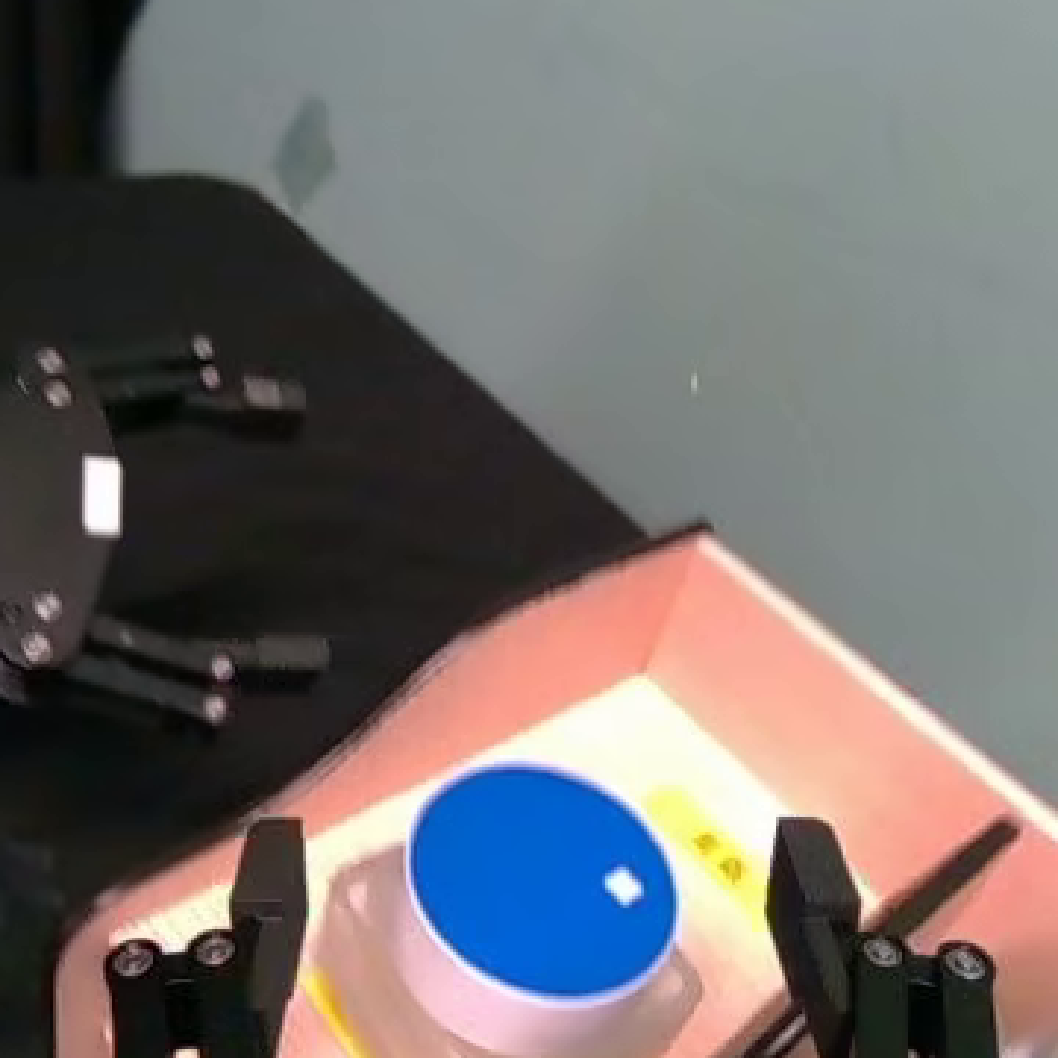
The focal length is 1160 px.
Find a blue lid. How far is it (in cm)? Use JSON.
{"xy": [539, 877], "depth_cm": 21.7}
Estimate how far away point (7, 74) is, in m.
0.85
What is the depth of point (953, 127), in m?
0.41
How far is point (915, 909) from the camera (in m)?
0.24
